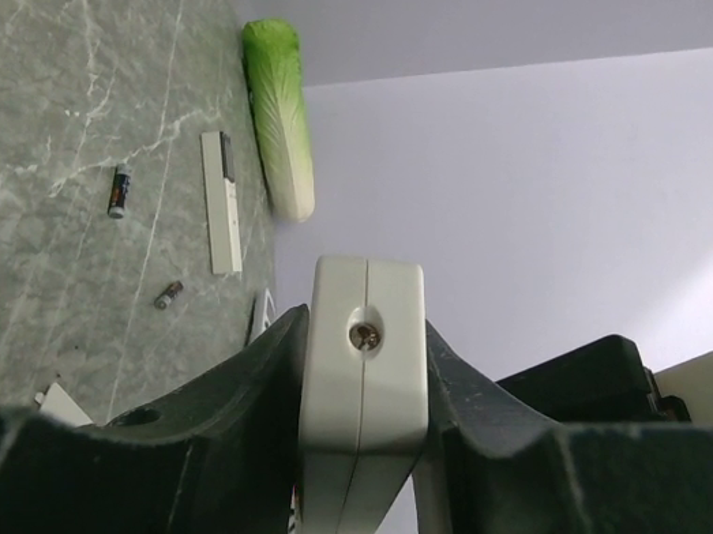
Question: Give the depth of the spot at (476,282) relative to the camera. Give it in cm. Just the number.
Answer: 86.4

Question: Estimate the camera's range to the spot at (271,85). Give it in cm. Just the number.
Answer: 76.1

Question: The spot at (105,83) is how far from the camera (cm)? Just the number.
Answer: 38.8

